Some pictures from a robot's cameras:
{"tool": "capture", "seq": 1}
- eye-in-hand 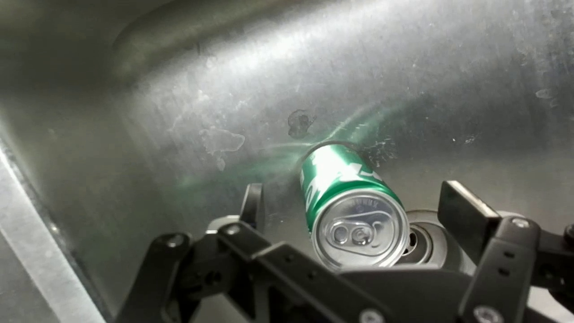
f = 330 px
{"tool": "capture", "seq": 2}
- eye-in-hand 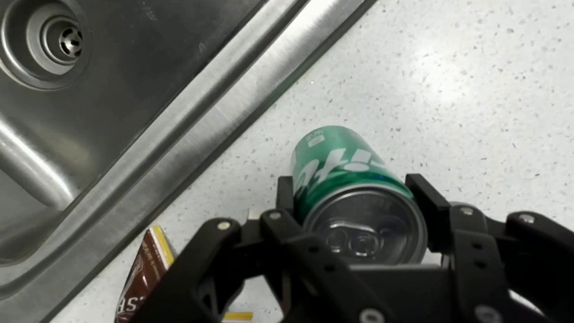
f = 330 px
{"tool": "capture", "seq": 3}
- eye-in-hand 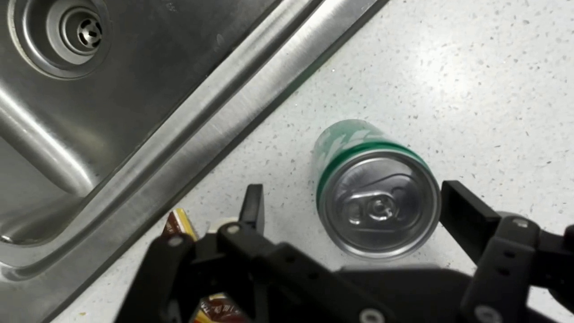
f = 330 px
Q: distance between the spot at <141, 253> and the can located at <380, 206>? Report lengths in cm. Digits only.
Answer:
21.8
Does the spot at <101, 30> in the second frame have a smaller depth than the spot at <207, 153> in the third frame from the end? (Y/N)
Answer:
N
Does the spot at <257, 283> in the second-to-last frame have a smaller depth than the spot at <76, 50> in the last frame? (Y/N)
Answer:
Y
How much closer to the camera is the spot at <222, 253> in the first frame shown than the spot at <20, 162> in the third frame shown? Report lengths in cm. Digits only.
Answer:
24.6
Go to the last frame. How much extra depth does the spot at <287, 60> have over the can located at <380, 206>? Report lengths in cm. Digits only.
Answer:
8.2
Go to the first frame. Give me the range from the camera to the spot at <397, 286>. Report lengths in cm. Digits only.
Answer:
8.7
